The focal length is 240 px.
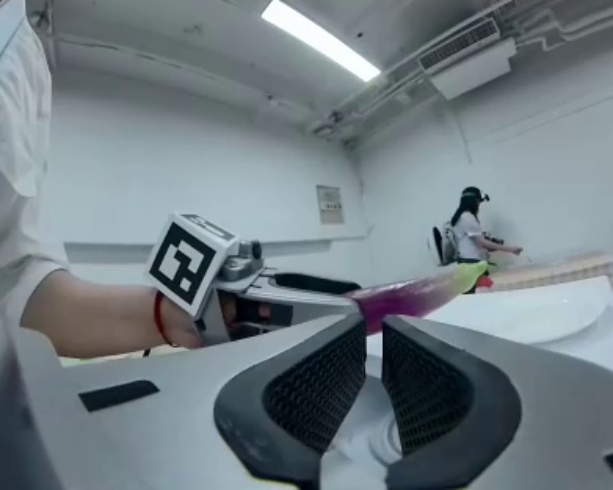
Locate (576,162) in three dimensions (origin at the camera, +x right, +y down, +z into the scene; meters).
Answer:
(2.614, -0.708, 1.274)

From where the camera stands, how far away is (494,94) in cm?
179.9

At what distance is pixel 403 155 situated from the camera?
291.2cm

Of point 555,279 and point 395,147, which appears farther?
point 395,147

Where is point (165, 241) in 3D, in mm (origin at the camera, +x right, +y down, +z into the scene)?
(-126, 1, 210)

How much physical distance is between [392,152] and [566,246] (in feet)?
8.269

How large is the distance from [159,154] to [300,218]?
166.7 cm

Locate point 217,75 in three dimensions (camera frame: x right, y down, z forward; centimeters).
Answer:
(-96.3, -157.5, 197.1)

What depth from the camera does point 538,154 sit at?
157.6cm

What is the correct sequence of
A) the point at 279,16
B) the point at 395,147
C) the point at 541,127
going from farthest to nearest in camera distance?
1. the point at 395,147
2. the point at 541,127
3. the point at 279,16

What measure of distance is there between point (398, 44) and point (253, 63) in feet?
5.435

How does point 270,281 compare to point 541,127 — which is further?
point 541,127

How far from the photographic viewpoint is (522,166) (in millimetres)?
1740

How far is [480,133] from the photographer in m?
2.043

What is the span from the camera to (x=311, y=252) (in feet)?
9.869

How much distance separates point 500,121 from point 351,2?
2.081 m

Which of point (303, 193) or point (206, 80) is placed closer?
point (206, 80)

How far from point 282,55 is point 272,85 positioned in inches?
14.18

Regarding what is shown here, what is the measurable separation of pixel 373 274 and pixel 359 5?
345.4 cm

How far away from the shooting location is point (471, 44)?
1.335 meters

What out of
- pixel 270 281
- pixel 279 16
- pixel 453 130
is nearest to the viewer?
pixel 270 281

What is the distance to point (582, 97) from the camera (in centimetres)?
103.3

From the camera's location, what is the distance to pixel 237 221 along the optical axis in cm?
248.6
